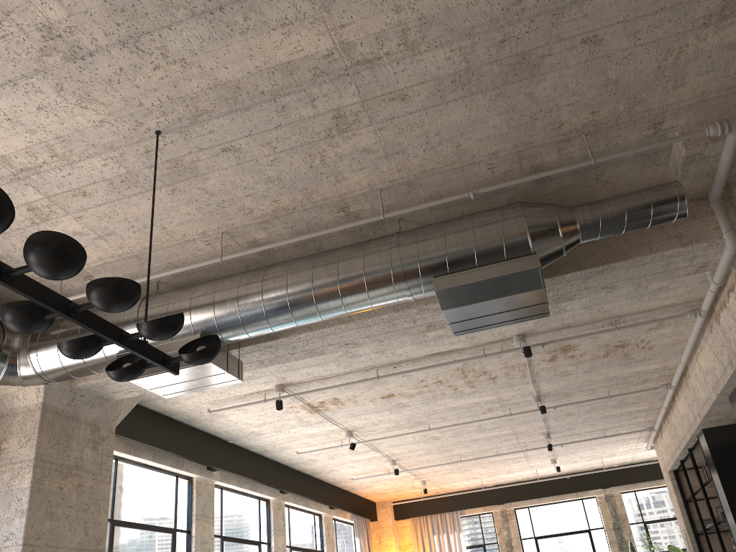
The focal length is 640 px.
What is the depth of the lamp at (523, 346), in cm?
623.2
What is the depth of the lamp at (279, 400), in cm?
679.5
